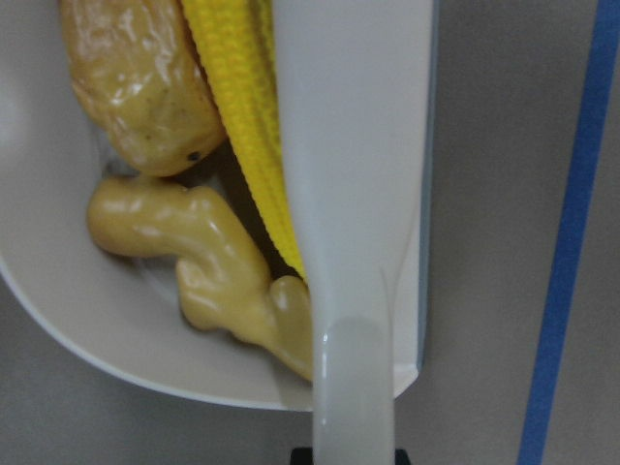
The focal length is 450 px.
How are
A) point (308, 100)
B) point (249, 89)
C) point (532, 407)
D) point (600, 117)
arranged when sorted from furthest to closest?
point (532, 407), point (600, 117), point (249, 89), point (308, 100)

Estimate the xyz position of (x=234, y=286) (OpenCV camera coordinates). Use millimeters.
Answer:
(-31, 23, 184)

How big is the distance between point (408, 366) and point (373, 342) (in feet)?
0.314

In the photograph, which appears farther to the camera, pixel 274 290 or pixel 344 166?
pixel 274 290

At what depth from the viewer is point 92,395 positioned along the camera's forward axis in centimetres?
26.0

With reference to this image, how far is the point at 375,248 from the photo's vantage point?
124 mm

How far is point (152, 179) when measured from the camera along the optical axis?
0.190 metres

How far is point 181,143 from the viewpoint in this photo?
0.563 feet

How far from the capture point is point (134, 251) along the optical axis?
0.639 feet

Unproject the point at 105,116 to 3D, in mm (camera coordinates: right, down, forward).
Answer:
(-78, -43, 169)

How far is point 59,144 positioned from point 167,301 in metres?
0.087

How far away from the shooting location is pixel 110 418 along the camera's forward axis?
0.851 ft

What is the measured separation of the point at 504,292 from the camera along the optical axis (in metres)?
0.196

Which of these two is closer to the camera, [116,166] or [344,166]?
[344,166]

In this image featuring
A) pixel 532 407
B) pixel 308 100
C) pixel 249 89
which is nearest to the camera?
pixel 308 100

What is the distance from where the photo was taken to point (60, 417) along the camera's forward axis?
0.879 ft

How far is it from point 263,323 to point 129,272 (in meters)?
0.078

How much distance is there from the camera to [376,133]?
4.75 inches

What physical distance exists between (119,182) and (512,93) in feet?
0.553

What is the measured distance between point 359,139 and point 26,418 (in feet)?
0.921

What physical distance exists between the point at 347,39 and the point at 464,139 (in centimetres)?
9.3

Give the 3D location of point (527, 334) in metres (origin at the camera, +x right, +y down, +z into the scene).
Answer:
(0.095, 0.046, 0.197)
